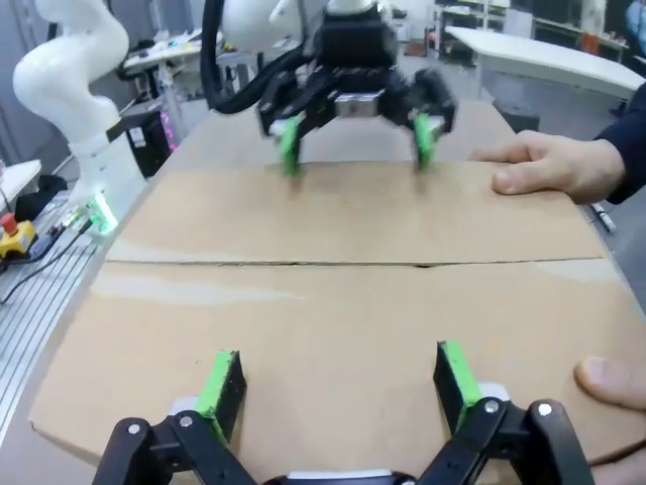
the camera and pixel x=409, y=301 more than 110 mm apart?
Yes
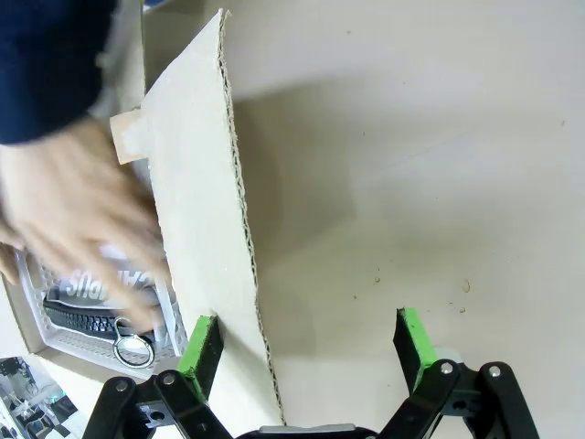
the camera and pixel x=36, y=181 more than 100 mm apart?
Yes
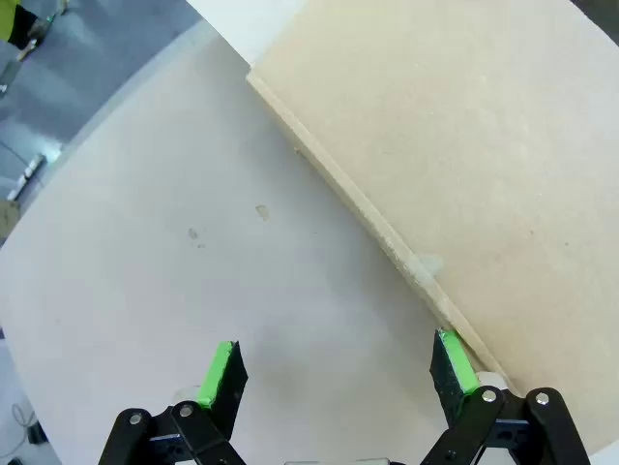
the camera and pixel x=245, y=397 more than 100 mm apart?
Yes
